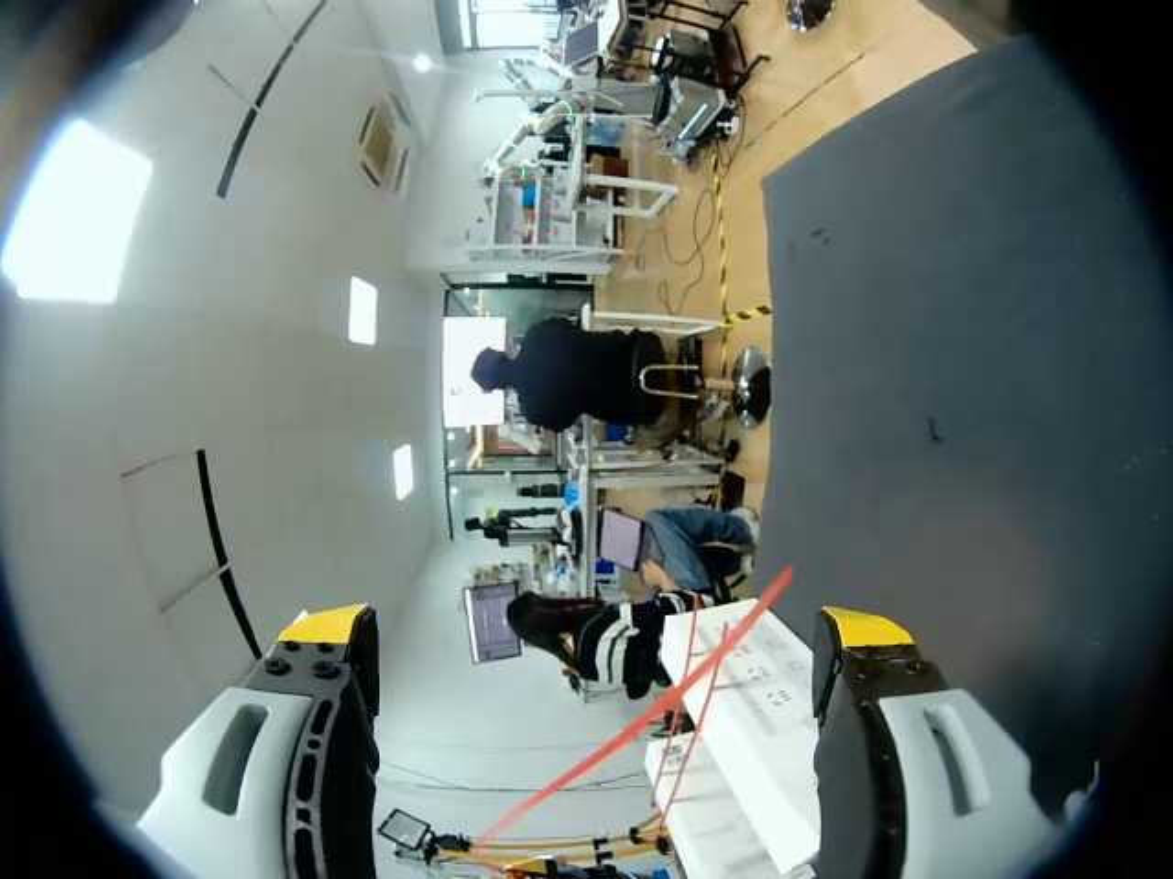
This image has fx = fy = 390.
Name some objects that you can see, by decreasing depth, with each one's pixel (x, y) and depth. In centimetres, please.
- computer monitor: [492, 638], 232.6 cm
- large white screen: [464, 337], 193.8 cm
- laptop: [625, 541], 161.3 cm

